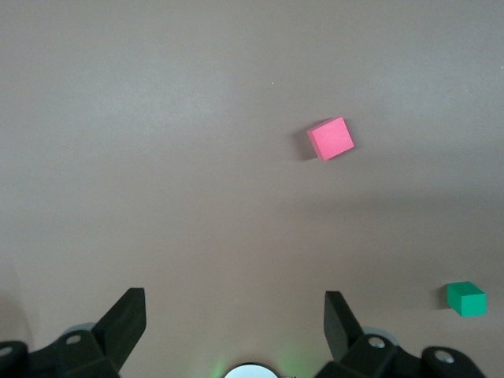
Q: From the camera's view, to reach the pink cube near <329, 137>, which way must the green cube near <466, 298> travel horizontally?
A: left
Q: Against the green cube near <466, 298>, is the pink cube near <329, 137> down or up in the picture?
A: up
Q: Is the pink cube near <329, 137> too broad to fit between fingers with a 0.04 m opening? (Y/N)
A: Y
